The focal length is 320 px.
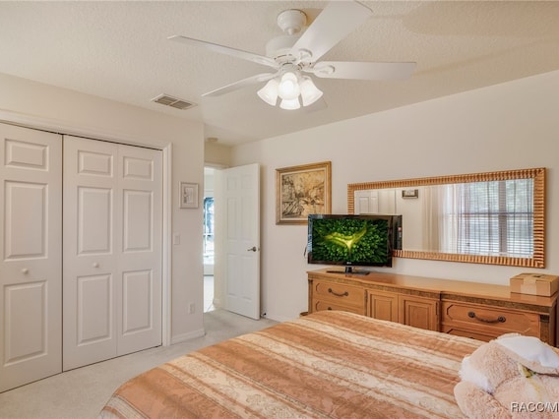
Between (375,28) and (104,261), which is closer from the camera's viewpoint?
(375,28)

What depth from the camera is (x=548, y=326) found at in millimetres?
2048

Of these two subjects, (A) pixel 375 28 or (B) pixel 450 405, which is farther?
(A) pixel 375 28

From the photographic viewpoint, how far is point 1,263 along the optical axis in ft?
7.77

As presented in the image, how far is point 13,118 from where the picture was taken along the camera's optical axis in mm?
2396

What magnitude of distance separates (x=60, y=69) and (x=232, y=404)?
8.35 feet

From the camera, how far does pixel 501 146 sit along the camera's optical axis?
2.64 m

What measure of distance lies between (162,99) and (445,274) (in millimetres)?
2975

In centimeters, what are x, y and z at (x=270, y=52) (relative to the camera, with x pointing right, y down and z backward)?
(-5, -82, -168)

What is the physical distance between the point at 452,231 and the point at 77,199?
331cm

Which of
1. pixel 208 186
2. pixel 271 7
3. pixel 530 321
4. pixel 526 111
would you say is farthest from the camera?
pixel 208 186

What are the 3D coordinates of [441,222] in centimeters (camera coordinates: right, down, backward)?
(145, 12, -293)

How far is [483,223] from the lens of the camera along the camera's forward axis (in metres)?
2.70

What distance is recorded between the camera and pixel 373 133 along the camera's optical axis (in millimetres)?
3356

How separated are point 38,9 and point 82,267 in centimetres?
202

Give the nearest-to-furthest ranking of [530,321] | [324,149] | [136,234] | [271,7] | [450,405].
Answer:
[450,405], [271,7], [530,321], [136,234], [324,149]

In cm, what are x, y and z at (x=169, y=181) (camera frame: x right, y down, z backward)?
(-116, -30, -333)

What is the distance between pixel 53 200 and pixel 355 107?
9.35 feet

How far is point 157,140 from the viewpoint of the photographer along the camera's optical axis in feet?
10.6

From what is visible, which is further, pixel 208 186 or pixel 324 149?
pixel 208 186

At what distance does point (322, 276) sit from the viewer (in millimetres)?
3198

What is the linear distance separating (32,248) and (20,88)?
1.27 m

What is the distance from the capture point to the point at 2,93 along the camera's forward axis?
2.37m
